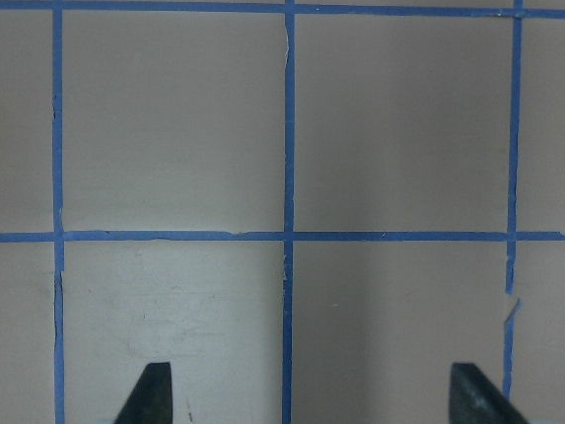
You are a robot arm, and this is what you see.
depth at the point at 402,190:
0.492 metres
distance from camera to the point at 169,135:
0.476 metres
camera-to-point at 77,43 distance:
0.467 metres
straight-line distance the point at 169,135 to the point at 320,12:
0.205 metres
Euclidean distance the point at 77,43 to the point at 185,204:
0.200 metres
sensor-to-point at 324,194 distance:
0.487 metres
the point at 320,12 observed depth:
0.481 metres
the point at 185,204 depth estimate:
0.479 metres
